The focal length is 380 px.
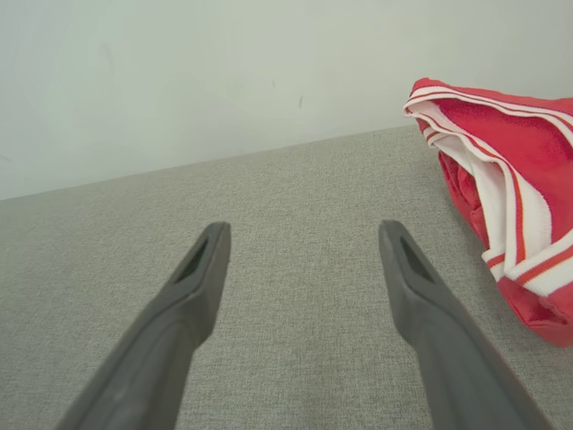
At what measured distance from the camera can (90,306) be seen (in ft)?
0.957

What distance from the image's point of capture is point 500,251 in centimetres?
16.8

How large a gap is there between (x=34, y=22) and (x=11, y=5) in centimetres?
3.7

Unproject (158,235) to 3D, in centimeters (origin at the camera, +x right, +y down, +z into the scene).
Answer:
(-11.2, 1.8, 34.0)

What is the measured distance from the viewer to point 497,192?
0.600 feet

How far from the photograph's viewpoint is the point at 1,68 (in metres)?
0.597

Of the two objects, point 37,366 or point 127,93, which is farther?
point 127,93

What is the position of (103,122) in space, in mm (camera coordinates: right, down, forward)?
(-300, -153, 628)

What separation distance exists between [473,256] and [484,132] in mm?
77

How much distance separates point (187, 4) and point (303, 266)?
16.74 inches

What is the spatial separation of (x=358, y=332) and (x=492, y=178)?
11.1 cm

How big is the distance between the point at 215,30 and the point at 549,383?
53.0 cm

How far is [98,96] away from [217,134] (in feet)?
0.633

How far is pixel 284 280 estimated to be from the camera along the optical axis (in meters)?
0.255

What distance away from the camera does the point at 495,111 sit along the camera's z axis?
8.62 inches

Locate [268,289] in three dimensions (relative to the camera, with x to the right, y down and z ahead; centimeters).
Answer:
(-1.2, 4.9, 25.3)

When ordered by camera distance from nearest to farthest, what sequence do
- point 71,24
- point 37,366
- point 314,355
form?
point 314,355, point 37,366, point 71,24

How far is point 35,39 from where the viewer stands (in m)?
0.559

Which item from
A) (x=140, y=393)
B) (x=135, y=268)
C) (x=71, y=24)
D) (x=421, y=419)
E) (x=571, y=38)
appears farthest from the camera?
(x=71, y=24)

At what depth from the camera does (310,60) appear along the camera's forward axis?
519mm

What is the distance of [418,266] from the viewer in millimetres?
90

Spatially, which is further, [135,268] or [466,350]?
[135,268]

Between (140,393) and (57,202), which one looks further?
(57,202)
